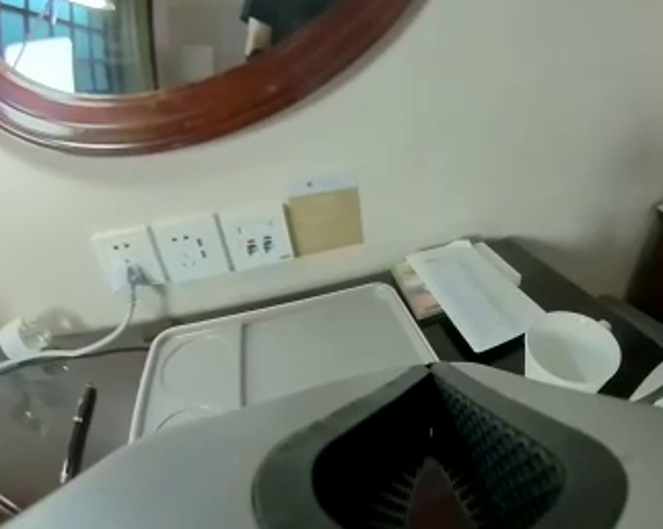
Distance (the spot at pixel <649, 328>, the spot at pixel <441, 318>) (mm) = 583
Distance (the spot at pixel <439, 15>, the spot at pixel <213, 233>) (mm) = 441
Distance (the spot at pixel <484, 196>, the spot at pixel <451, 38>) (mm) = 274
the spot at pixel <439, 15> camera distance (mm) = 327
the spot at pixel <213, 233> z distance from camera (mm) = 441
